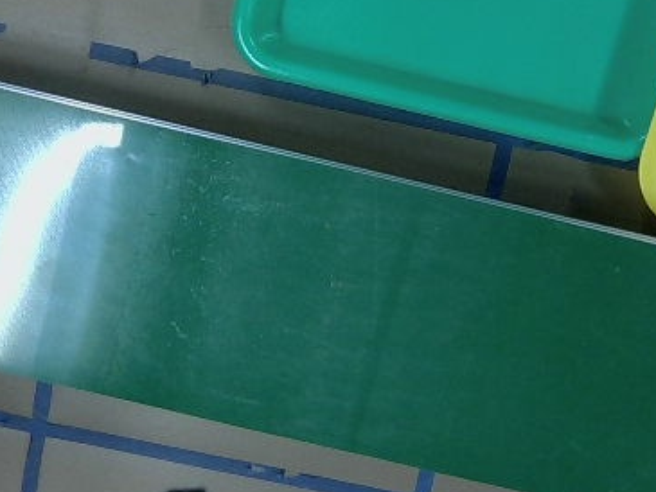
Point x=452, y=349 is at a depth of 17 inches.
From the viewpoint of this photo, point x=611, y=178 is 19 inches away.
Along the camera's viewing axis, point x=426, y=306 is 17 inches out.
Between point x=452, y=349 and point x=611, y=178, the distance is 6 inches.
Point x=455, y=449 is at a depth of 18 inches.
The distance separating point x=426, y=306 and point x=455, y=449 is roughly 3 inches.
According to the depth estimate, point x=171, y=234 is 17 inches from the camera.
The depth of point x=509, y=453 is 18 inches.
